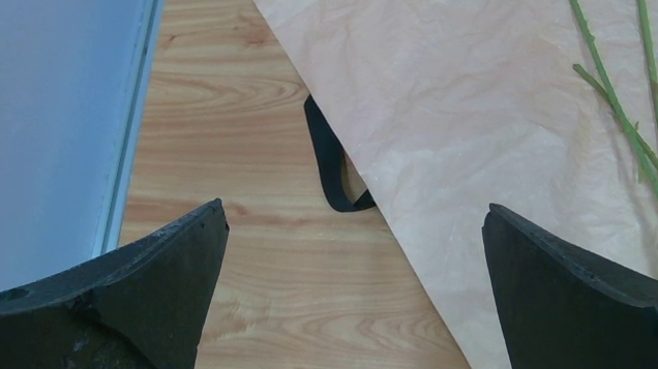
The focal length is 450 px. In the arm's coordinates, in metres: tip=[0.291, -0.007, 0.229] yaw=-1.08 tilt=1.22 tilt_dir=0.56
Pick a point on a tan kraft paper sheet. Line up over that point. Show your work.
Tan kraft paper sheet: pixel (491, 63)
Where the gripper would land: (404, 268)
Gap right in the picture ≈ 0.080 m
Gap up in the picture ≈ 0.168 m
Picture right, in the arm's axes = (cos(yaw), sin(yaw)) = (cos(-1.08), sin(-1.08)) = (0.471, -0.882)
Picture up, in the arm's axes = (-sin(yaw), cos(yaw)) = (0.882, 0.471)
Move = gap right * picture right + gap up * picture up = 0.080 * (0.471, -0.882) + 0.168 * (0.882, 0.471) = (0.186, 0.009) m
Target = tip + move = (0.291, -0.007) + (0.186, 0.009) = (0.477, 0.002) m
Distance to move = sqrt(0.186^2 + 0.009^2) = 0.186 m
Lined up before moving (within 0.02 m)? 0.186 >= 0.02, so no
